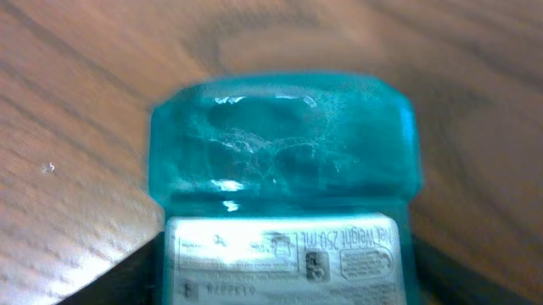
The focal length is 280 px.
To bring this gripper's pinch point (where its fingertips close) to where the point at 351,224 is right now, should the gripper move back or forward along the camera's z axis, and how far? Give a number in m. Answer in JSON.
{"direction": "back", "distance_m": 0.024}

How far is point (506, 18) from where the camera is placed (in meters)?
0.118

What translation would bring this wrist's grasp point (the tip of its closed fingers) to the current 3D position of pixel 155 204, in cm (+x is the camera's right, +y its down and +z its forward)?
(-4.3, -1.4, 1.0)

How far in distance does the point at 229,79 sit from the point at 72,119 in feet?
0.216

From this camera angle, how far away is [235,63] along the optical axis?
0.114m

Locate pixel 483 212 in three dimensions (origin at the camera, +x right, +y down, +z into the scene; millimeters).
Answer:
(82, 23, 104)

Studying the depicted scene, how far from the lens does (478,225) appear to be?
0.103 meters

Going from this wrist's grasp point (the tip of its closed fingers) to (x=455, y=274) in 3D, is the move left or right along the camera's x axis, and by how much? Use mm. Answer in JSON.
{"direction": "right", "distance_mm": 42}

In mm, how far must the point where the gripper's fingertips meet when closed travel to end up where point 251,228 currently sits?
30

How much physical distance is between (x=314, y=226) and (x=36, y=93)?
12.3 centimetres

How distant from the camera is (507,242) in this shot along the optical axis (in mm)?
102

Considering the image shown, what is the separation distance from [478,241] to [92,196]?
0.148 m

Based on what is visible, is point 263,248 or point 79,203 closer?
point 263,248

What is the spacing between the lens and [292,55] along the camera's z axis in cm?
11.5

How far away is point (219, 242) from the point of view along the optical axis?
0.227 feet

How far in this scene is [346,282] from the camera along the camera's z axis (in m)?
0.066

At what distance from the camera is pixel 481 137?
10.9 centimetres

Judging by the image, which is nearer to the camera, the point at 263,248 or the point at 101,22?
the point at 263,248

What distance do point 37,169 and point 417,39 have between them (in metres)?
0.164

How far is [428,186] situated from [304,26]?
0.270 ft

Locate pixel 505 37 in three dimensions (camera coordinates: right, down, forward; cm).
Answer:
(10.1, -4.9, 11.7)

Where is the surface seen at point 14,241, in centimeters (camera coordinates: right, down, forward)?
(-9.6, 3.4, 10.3)

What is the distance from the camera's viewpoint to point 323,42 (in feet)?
0.380

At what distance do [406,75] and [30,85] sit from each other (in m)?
0.156

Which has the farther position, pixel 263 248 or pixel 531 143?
pixel 531 143
